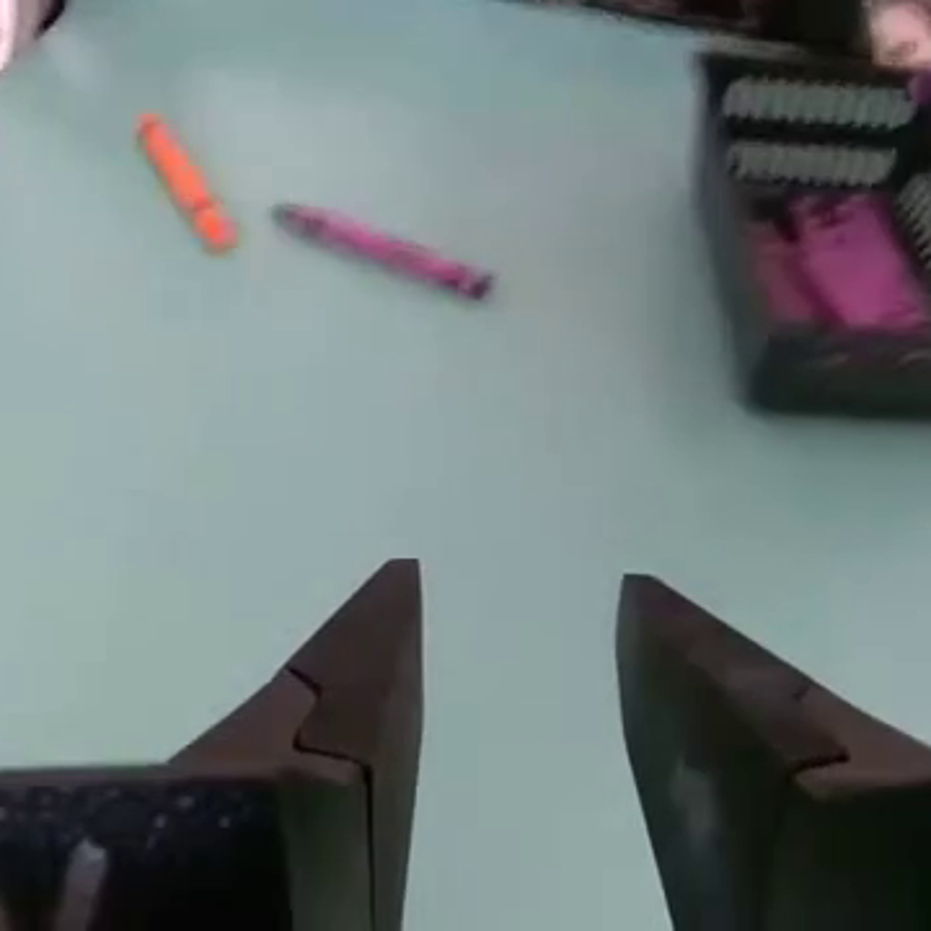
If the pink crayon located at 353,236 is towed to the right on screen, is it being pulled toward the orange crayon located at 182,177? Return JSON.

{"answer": "no"}

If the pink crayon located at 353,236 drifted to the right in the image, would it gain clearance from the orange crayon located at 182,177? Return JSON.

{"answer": "yes"}

